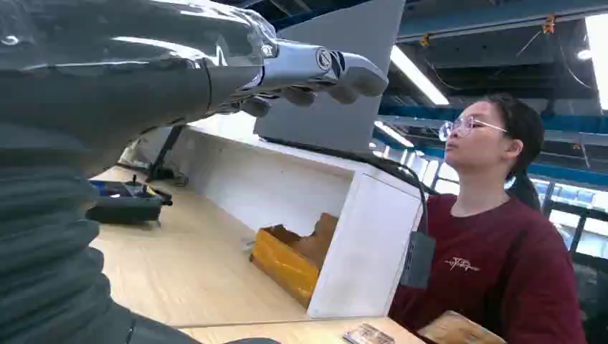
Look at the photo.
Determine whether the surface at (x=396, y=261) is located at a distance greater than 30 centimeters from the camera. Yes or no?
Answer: Yes.
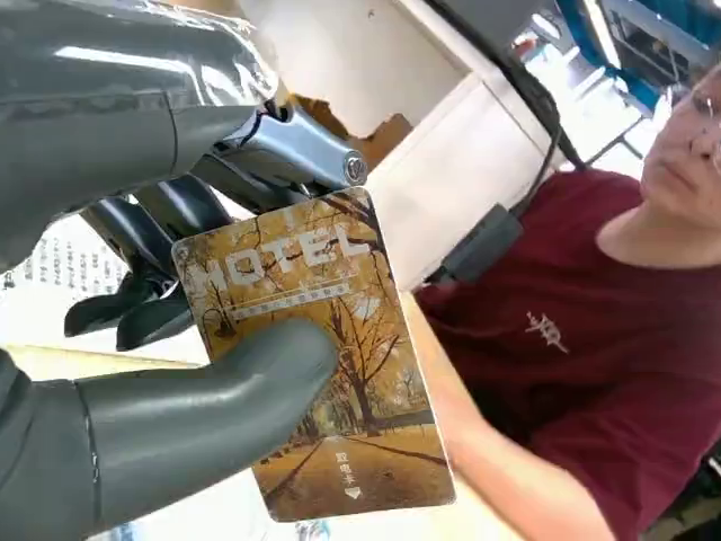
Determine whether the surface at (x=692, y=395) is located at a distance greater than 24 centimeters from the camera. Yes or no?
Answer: Yes.
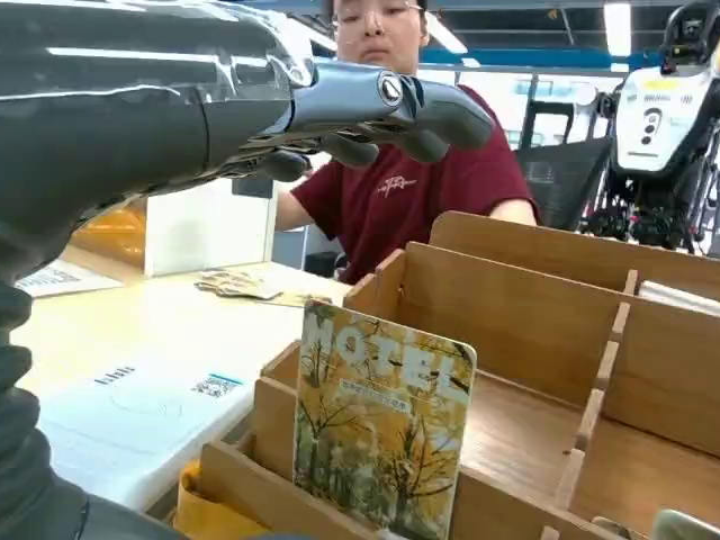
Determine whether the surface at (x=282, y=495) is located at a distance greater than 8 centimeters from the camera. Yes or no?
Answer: Yes.
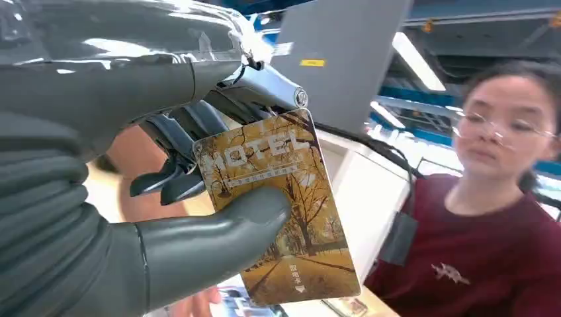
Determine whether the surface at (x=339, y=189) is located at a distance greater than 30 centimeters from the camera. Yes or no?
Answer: Yes.
